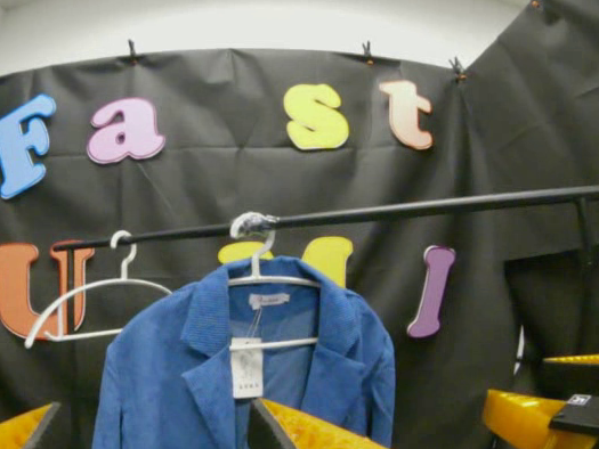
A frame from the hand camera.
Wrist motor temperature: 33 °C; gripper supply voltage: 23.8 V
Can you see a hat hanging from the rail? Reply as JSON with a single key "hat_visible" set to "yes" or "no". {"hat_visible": "no"}
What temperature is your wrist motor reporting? 33 °C
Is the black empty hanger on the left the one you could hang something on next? The empty hanger on the left is white, not black.
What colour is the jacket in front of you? Blue
Give me the depth of the white tag @ <247, 368>. Answer in cm. Answer in JSON. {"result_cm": 42.3}
